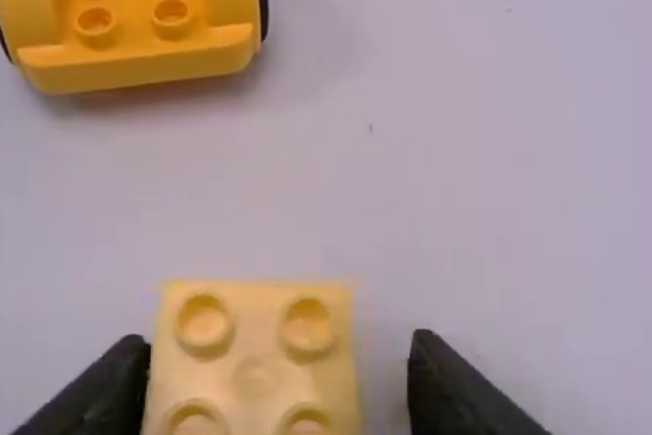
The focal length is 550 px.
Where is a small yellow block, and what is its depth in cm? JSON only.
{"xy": [252, 394], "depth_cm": 7.9}
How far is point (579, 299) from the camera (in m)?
0.115
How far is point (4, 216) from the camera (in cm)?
12.0
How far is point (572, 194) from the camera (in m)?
0.129
